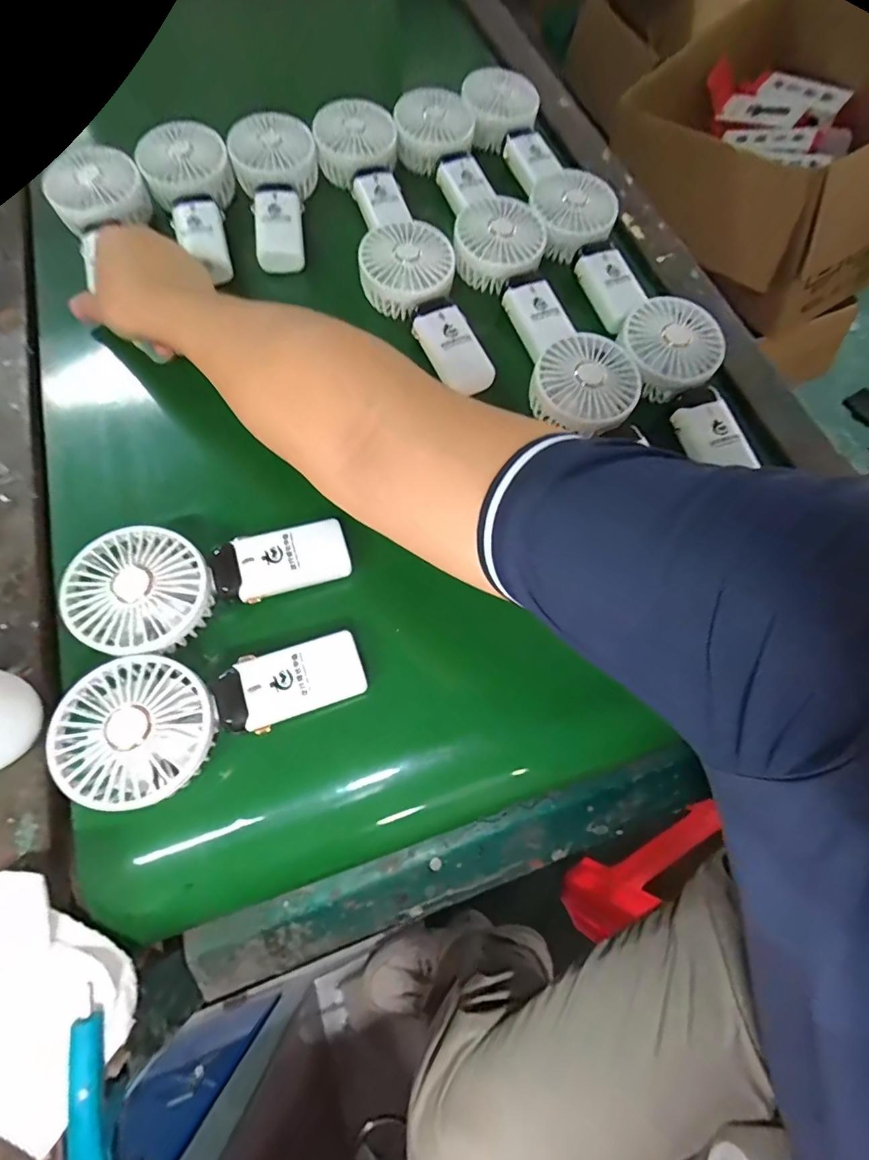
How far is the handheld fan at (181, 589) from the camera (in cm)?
35.2
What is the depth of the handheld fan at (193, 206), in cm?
50.5
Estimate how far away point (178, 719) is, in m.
0.300
